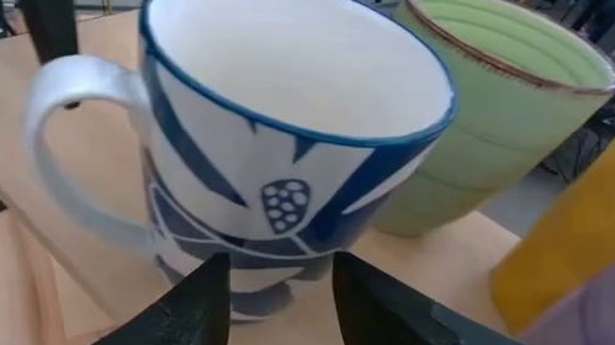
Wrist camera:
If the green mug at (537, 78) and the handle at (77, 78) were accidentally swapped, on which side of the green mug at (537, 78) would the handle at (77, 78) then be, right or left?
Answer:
right
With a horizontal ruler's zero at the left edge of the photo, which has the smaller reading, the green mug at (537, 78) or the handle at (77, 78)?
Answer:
the handle
